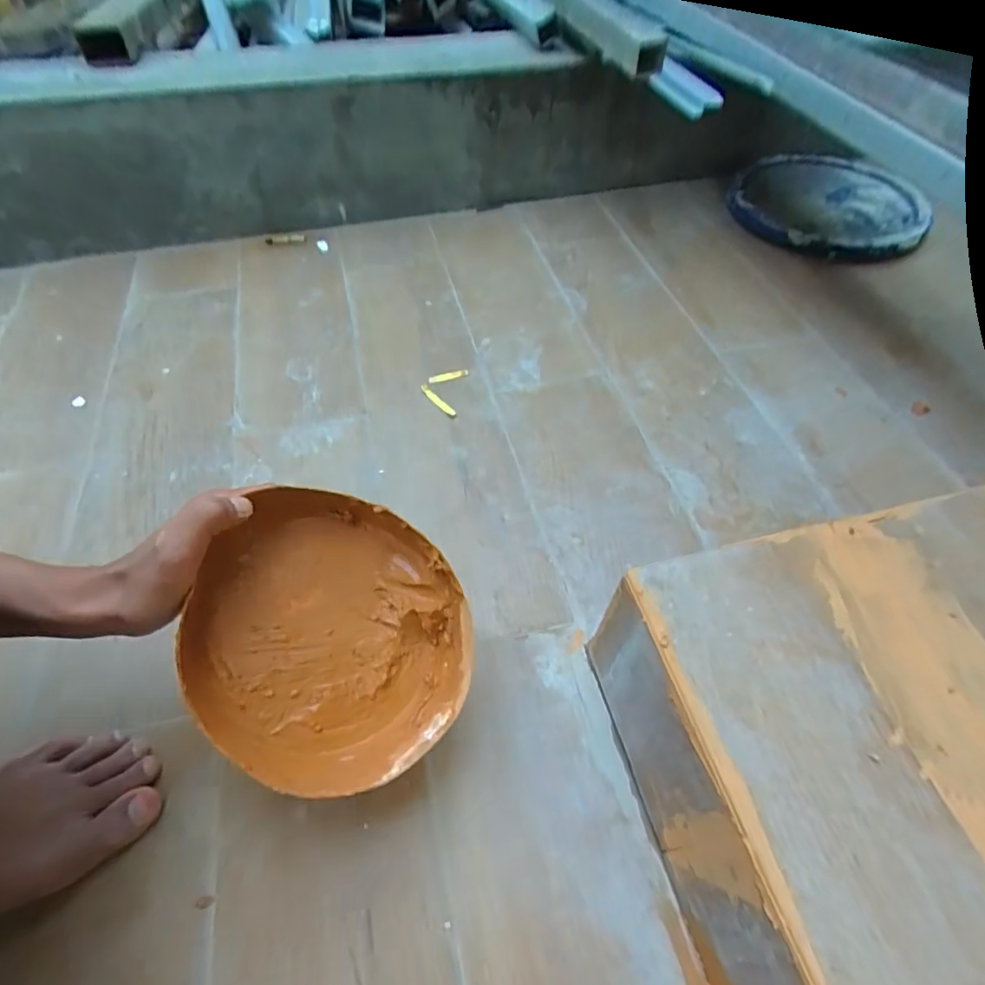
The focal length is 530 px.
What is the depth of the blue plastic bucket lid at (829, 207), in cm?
90.5
